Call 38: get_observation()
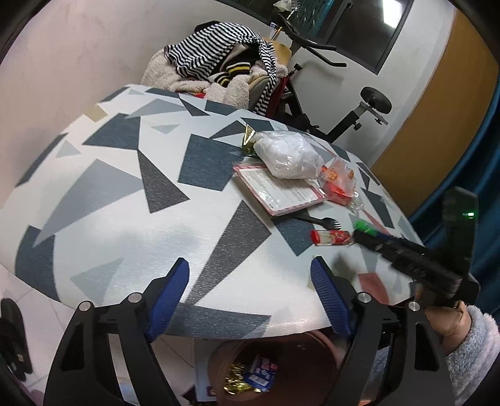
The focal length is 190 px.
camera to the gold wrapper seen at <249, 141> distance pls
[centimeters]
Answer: ~32.7 centimeters
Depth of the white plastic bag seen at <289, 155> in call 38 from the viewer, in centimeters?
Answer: ~28.0 centimeters
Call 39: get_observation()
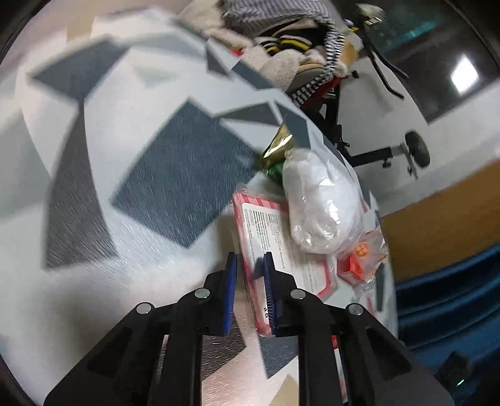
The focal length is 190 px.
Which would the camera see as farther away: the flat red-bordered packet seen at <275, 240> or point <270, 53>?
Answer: point <270, 53>
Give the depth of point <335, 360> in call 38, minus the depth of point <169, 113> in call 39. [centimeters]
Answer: 11.8 centimeters
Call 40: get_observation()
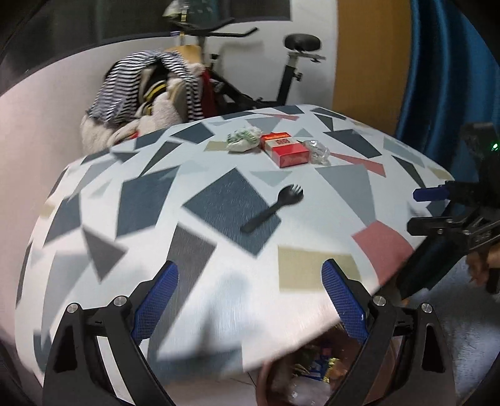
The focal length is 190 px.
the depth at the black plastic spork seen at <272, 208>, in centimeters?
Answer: ~23.8 centimeters
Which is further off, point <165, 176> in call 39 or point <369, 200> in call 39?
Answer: point <369, 200> in call 39
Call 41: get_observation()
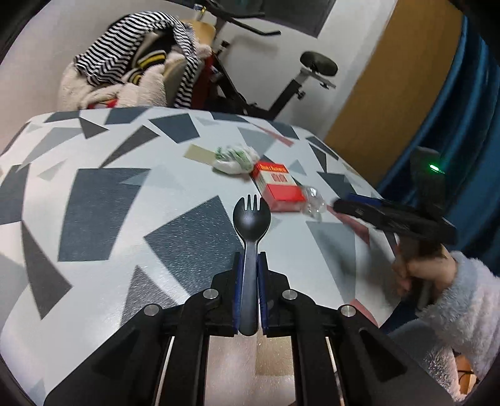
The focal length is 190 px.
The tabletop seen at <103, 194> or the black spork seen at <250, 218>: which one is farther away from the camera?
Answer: the tabletop
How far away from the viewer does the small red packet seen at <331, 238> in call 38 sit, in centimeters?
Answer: ~27.3 centimeters
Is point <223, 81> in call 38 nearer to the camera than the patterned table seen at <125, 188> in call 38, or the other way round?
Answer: the patterned table seen at <125, 188> in call 38
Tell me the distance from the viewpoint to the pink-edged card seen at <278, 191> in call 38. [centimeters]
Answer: ~28.4 centimeters
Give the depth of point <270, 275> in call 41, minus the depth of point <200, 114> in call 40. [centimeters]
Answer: -63.5 centimeters
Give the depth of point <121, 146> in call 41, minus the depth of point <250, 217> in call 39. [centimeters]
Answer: 10.7 centimeters
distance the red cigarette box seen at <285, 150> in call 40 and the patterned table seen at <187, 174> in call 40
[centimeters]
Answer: ~16.6 centimeters
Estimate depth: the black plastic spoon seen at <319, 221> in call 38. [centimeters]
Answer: ~29.6 centimeters
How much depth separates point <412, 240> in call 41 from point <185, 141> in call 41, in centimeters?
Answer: ~15.1 centimeters
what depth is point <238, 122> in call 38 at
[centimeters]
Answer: ~46.5 centimeters
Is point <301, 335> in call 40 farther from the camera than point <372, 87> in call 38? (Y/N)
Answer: N
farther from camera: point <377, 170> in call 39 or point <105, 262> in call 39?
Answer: point <377, 170> in call 39
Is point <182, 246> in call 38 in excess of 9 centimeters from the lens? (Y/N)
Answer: Y
